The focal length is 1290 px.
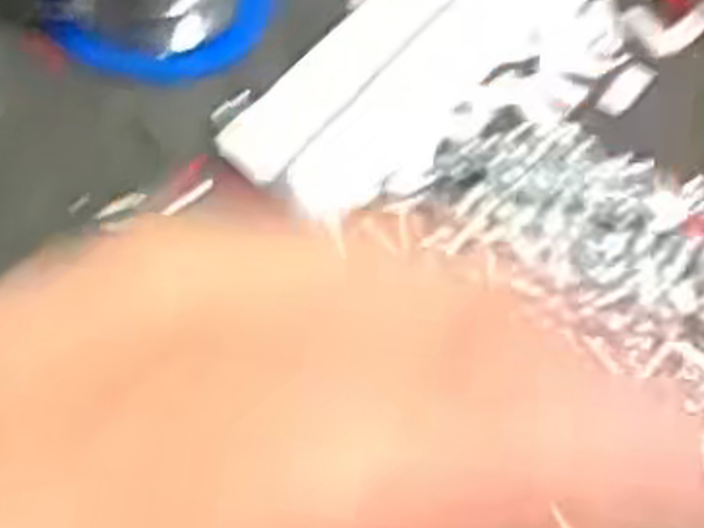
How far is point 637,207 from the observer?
33.4cm

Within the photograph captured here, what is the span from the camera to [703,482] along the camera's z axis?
0.291 metres

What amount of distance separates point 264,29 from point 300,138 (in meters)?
0.047

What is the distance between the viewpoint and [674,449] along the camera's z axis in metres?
0.296

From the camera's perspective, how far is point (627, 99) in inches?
14.28

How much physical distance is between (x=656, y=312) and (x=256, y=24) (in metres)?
0.139

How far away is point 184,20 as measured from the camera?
0.361 m

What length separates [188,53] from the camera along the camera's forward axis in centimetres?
36.3

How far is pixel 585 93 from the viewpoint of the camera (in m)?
0.363

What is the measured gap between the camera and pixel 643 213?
1.093 ft

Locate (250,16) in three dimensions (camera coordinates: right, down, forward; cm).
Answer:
(-3.0, -7.2, 37.1)

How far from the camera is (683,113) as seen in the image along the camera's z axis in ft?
1.193

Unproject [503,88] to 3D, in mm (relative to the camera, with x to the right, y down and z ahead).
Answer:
(42, -49, 360)

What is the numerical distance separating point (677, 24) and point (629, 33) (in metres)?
0.015

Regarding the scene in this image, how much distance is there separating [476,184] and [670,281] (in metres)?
0.054

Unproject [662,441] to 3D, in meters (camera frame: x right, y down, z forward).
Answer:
(0.069, 0.039, 0.296)
